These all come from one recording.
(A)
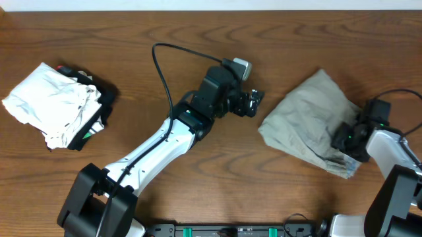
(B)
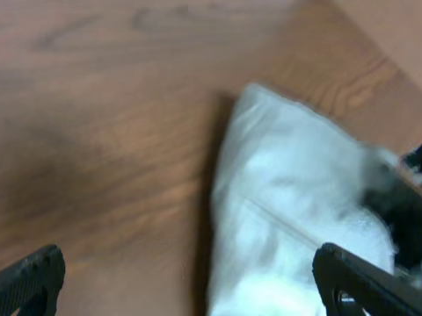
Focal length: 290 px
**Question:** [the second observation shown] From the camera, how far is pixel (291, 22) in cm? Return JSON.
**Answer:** {"answer_cm": 57.9}

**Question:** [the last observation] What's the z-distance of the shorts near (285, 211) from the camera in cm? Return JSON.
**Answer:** {"answer_cm": 29.6}

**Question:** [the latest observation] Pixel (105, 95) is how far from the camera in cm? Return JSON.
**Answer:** {"answer_cm": 31.7}

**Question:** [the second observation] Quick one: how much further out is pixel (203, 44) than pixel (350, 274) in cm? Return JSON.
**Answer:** {"answer_cm": 35.4}

